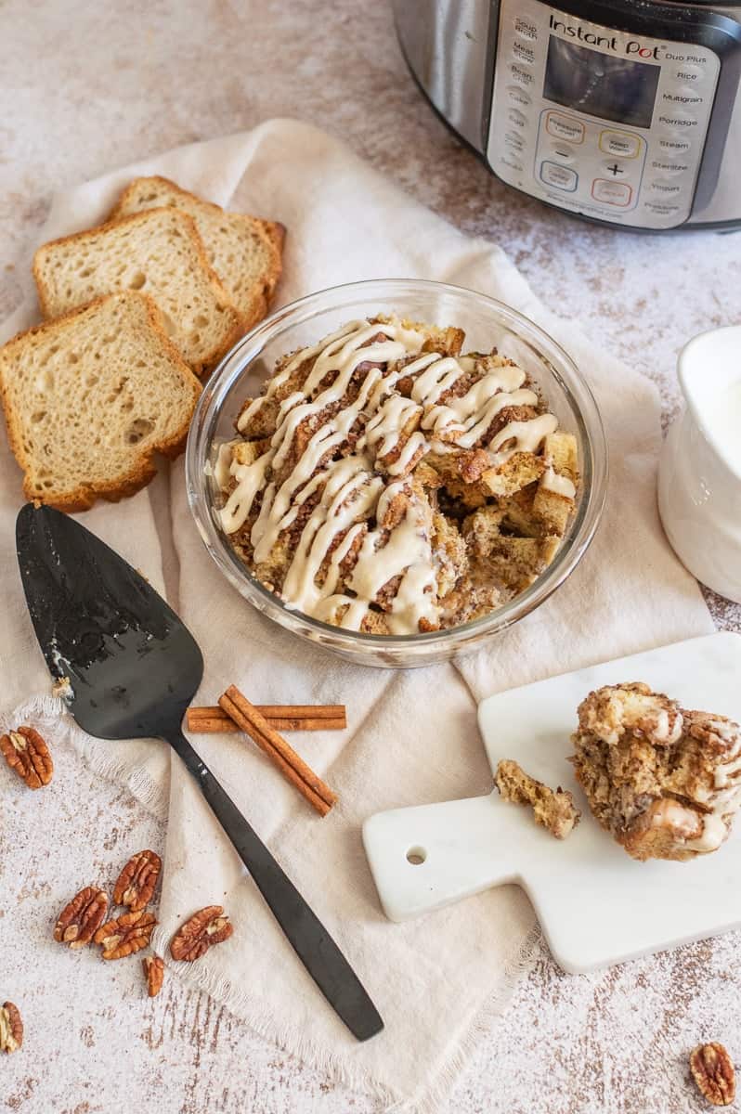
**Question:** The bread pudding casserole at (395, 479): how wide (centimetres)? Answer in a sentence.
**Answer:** Width-wise, the bread pudding casserole at (395, 479) comes in at 15.4 centimetres.

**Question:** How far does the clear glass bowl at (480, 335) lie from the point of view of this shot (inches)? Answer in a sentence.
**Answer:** Along the camera's viewing axis, the clear glass bowl at (480, 335) is 31.2 inches out.

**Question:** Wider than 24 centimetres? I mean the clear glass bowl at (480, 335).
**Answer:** nope

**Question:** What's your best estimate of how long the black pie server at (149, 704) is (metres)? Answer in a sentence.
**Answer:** Measured along its longest side, the black pie server at (149, 704) is about 0.276 metres.

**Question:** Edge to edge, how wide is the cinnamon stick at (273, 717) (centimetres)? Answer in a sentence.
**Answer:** The cinnamon stick at (273, 717) measures 1.1 centimetres across.

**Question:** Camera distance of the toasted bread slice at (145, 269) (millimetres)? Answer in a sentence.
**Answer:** The camera sees the toasted bread slice at (145, 269) at a depth of 818 millimetres.

